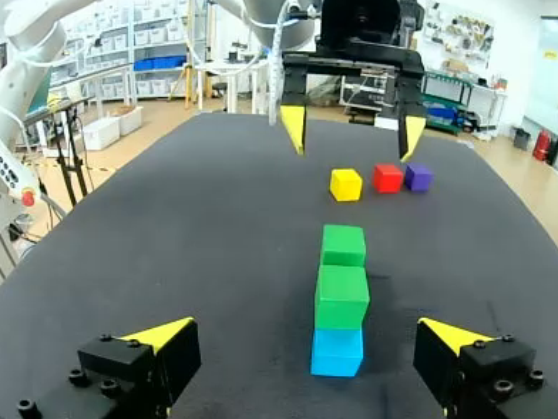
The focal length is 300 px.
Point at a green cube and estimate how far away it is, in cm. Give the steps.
Position in the image: (342, 291)
Endpoints: (342, 265), (342, 328)
Apparent size = 328 - 265 = 63 px
Real size ≈ 4.0 cm
Depth = focal length * real size / apparent size = 300 * 4.0 / 63 = 19.0 cm
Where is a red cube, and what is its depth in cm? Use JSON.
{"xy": [389, 177], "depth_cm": 40.1}
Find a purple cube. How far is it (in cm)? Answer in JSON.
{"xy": [417, 177], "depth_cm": 41.4}
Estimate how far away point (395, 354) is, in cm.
20.1
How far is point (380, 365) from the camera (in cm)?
19.2
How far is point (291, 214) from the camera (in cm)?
34.5
